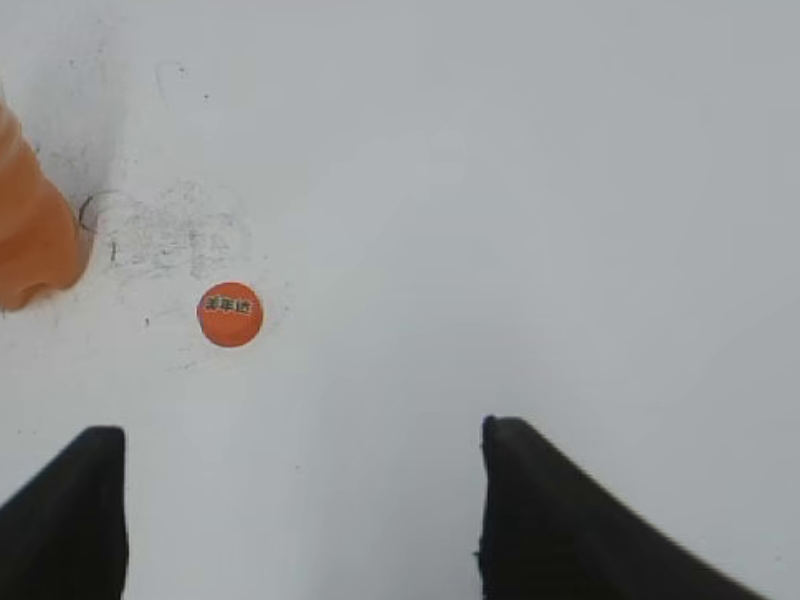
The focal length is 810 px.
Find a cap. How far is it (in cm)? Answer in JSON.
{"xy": [228, 314], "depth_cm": 36.5}
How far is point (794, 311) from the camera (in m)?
0.36
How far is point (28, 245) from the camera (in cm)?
36.5
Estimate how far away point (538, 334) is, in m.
0.36
